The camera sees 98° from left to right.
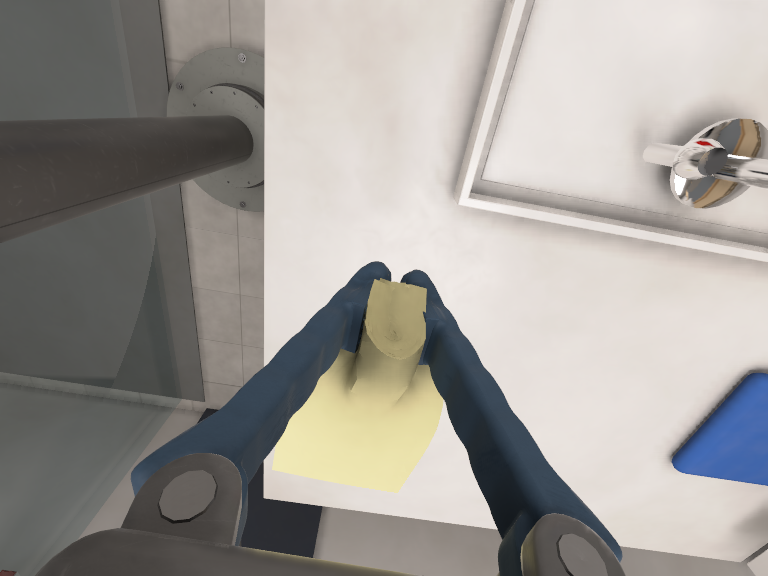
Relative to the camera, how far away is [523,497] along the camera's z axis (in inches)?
3.18

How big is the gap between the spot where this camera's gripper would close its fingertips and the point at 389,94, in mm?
329

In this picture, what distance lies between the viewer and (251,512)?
150.8 cm

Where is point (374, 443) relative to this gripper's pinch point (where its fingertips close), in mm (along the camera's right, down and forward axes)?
(-9, 82, 4)

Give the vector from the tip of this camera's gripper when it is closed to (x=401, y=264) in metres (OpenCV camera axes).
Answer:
(0.023, -0.038, 0.333)

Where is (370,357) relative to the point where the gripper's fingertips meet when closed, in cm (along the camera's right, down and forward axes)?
(-0.9, 2.5, -4.9)

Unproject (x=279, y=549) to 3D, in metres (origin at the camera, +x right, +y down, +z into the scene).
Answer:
(-0.442, 1.105, 1.405)

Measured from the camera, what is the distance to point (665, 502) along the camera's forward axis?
0.768m

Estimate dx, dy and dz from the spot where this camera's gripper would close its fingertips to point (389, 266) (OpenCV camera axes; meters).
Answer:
(0.004, -0.035, 0.335)

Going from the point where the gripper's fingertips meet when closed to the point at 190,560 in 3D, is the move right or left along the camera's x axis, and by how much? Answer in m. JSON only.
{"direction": "left", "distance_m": 0.031}

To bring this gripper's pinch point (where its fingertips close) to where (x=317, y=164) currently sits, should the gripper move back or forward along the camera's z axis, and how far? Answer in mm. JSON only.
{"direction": "forward", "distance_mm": 268}

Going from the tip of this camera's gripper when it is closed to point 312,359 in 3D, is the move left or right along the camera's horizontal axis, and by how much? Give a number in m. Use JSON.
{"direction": "left", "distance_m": 0.027}

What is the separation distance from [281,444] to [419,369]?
0.312 ft

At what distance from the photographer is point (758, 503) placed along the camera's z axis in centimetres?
75.8

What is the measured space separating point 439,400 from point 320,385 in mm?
60

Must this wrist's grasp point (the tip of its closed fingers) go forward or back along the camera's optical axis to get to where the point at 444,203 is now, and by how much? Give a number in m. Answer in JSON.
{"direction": "forward", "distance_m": 0.287}

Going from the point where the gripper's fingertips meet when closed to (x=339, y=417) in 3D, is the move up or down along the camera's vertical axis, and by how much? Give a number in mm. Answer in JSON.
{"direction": "down", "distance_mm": 63}

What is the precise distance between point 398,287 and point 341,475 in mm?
131

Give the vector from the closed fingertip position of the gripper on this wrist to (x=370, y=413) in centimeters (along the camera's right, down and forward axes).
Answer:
(-1.1, 5.7, -2.1)

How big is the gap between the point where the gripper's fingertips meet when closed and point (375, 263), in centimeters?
2.3
